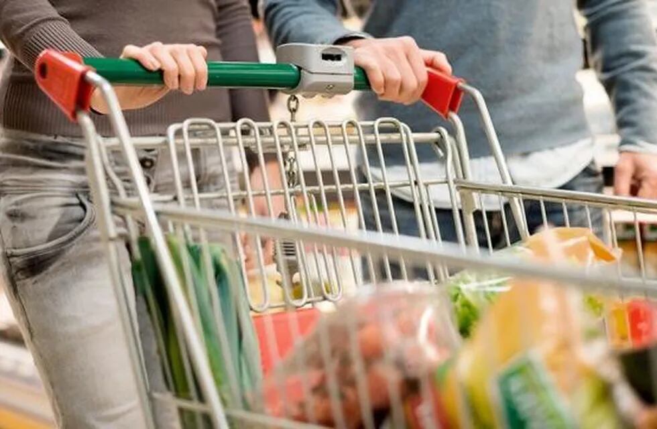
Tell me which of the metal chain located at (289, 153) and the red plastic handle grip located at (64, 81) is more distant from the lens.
The metal chain
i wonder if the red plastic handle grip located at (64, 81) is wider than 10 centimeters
No
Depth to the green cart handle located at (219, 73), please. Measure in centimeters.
194.7 centimeters
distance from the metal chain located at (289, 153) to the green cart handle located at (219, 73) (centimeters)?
28.4 centimeters
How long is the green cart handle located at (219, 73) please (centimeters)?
51.4 centimeters
